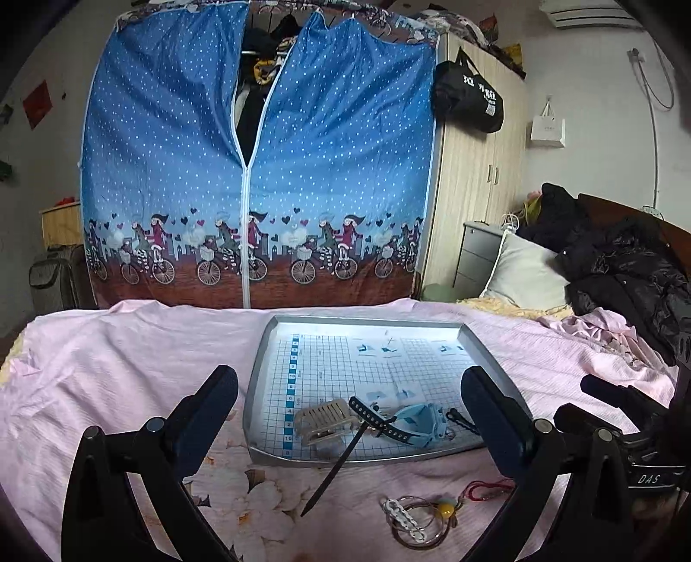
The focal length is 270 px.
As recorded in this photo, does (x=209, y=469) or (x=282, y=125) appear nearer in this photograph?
(x=209, y=469)

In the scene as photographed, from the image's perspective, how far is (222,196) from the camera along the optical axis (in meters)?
0.809

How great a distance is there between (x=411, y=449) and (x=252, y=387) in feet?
0.646

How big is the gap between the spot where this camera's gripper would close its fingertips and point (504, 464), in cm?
8.9

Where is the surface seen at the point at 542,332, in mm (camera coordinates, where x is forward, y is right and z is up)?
(452, 420, -89)

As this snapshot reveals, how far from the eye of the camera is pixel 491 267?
1109 mm

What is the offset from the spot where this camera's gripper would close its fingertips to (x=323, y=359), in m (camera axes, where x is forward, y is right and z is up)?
(0.251, -0.034, -0.066)

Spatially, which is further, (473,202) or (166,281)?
(473,202)

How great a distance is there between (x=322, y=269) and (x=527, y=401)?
852 mm

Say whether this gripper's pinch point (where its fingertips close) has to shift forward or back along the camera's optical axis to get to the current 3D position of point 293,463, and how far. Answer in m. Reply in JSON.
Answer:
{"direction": "forward", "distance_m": 0.082}

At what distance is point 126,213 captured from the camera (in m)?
0.702

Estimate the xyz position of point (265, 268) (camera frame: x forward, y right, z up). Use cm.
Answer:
(96.6, -30.7, 8.5)

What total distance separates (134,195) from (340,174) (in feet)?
2.591

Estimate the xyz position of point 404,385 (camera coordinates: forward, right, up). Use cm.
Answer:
(35.2, 8.1, -13.2)

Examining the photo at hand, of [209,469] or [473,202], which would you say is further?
[473,202]

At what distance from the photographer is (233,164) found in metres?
0.786

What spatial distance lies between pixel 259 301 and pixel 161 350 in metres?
0.698

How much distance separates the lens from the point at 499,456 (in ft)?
0.211

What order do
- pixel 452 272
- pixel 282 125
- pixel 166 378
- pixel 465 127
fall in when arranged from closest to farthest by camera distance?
pixel 166 378 → pixel 282 125 → pixel 465 127 → pixel 452 272

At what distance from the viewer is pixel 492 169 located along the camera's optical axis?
116.9 cm

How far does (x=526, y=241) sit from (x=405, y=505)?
1.009m

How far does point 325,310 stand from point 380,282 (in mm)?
642

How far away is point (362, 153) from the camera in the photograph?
0.897 m

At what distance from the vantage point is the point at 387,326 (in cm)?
45.6

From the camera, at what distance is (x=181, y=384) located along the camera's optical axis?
0.928 feet

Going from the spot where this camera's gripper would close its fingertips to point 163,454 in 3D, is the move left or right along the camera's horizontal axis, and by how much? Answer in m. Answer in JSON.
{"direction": "left", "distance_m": 0.050}

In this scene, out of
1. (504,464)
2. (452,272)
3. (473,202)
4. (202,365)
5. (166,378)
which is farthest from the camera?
(452,272)
